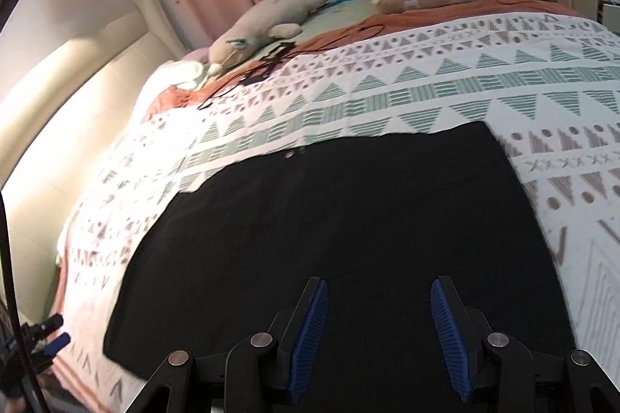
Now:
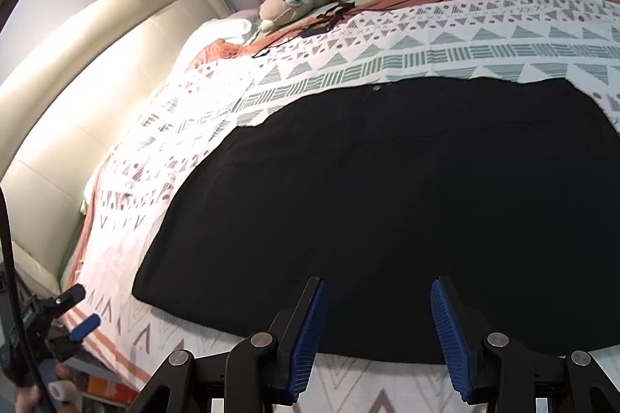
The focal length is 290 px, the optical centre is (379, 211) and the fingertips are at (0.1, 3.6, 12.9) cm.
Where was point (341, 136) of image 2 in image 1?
[254, 212]
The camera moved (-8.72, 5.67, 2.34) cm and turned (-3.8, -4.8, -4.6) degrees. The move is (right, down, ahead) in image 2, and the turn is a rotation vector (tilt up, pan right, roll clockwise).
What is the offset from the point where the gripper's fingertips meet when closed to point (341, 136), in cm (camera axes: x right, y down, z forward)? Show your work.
Match in image 1: (254, 212)
Lens distortion: too large to triangulate
Estimated depth ≈ 35.0 cm
Right of the camera ≈ -4.7 cm
Down from the camera ≈ -9.3 cm
Offset = (right, down, depth) − fingertips = (-4.7, -9.3, 35.0) − (0.1, 3.6, 12.9) = (-4.8, -12.9, 22.1) cm
Between the fingers? no
